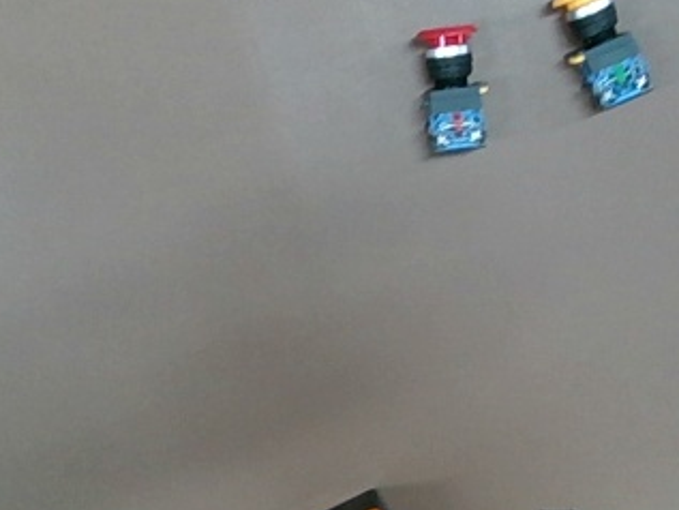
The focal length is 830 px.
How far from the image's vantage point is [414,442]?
0.584 metres

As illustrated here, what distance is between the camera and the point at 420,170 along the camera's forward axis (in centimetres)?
54.8

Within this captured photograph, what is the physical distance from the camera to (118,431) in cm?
59.0

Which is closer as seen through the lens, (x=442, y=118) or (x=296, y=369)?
(x=442, y=118)

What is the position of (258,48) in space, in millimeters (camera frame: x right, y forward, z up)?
(-53, 537, 135)

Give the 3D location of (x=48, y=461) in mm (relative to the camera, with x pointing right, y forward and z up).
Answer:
(-208, 596, -147)

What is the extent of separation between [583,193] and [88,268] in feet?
1.108

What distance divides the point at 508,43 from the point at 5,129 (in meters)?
0.338

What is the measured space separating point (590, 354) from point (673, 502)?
126 millimetres

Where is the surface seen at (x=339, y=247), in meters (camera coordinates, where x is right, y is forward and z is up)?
(0.000, 0.560, 0.005)

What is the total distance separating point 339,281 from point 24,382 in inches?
9.18

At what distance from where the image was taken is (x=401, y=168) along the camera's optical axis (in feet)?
1.800

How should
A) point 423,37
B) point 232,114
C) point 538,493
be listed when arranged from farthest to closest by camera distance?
point 538,493
point 232,114
point 423,37

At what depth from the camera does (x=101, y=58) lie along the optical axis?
1.778 ft

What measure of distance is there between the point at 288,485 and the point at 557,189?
279mm

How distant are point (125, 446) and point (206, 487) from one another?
64mm

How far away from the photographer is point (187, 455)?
59.1 cm

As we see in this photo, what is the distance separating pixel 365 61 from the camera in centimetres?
53.6

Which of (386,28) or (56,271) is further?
(56,271)

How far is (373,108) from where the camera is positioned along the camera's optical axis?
54.2cm

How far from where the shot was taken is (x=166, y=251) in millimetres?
565

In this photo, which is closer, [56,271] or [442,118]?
[442,118]

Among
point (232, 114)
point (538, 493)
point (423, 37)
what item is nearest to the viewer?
point (423, 37)
